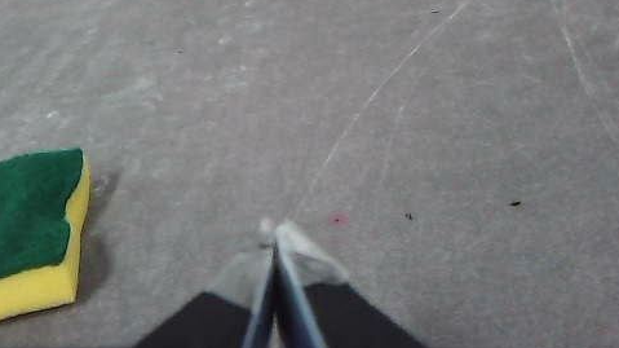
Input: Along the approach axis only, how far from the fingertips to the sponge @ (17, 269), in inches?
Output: Approximately 4.7 inches
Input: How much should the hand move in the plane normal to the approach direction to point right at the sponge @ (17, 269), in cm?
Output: Left: 12.2 centimetres; down: 9.1 centimetres
